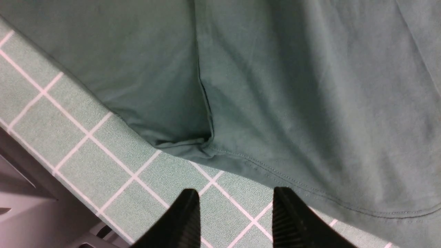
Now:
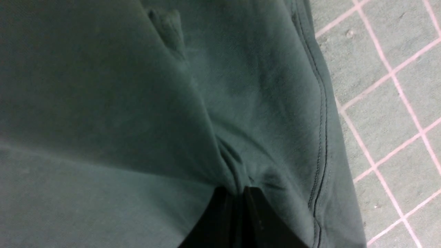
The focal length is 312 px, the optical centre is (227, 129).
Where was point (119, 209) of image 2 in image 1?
out of view
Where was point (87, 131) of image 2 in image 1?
out of view
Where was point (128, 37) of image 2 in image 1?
out of view
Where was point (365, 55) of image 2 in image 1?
out of view
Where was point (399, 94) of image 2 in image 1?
out of view
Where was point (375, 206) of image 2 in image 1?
out of view
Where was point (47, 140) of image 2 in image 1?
out of view
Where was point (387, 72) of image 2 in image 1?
out of view
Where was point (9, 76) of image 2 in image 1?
out of view
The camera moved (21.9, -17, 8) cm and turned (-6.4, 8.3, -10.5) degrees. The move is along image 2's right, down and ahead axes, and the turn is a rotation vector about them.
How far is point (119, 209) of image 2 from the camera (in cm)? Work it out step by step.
Same point in image 1: out of view, so can't triangulate
Depth ≈ 18.3 cm
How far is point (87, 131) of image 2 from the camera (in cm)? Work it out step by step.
Same point in image 1: out of view, so can't triangulate
Depth ≈ 16.8 cm
